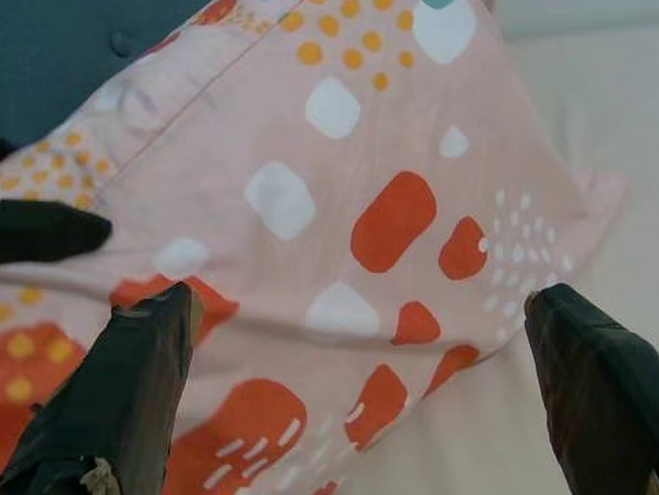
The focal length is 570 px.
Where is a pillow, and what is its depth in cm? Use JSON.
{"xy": [325, 155], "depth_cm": 33.2}
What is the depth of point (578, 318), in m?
0.089
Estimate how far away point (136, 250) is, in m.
0.272
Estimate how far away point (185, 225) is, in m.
0.288
